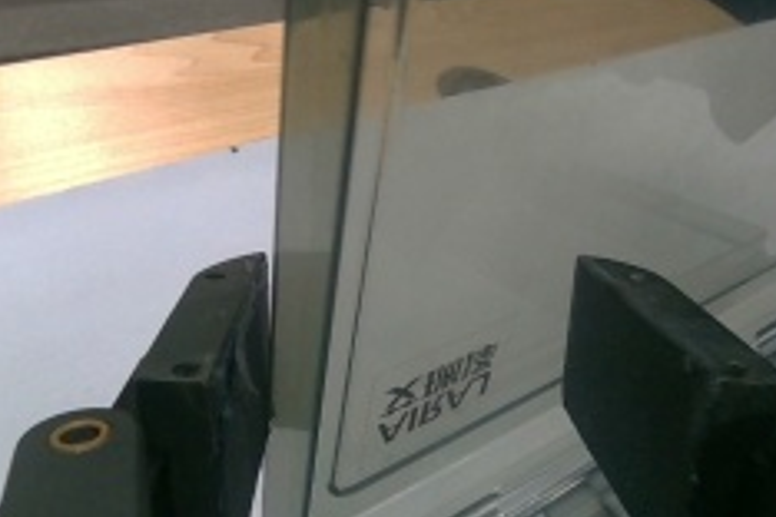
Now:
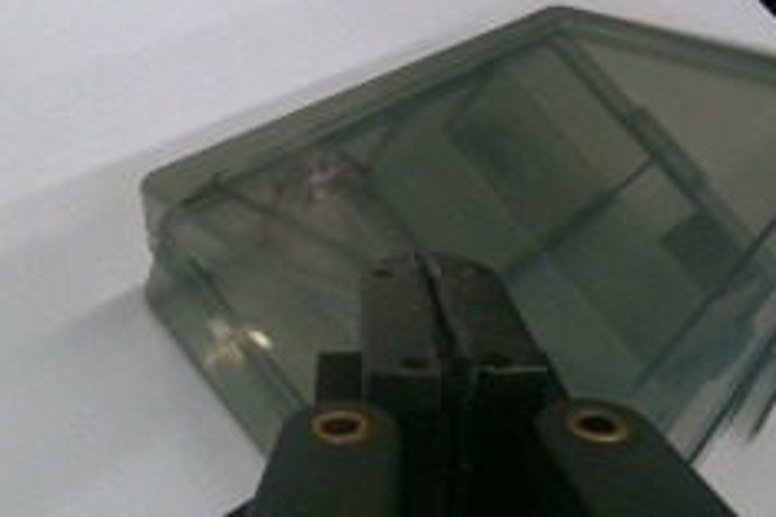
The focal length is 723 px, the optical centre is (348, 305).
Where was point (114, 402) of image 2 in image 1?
out of view
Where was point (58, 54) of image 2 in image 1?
hidden
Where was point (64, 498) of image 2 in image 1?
out of view
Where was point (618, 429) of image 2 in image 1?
on the gripper
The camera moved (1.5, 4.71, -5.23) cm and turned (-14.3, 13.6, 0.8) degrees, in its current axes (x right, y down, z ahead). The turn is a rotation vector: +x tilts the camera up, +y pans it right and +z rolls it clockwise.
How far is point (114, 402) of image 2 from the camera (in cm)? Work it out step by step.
Same point in image 1: out of view, so can't triangulate
Estimated depth ≈ 19.3 cm
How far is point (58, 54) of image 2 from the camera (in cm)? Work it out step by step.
Same point in image 1: hidden, so can't triangulate
Estimated depth ≈ 23.6 cm
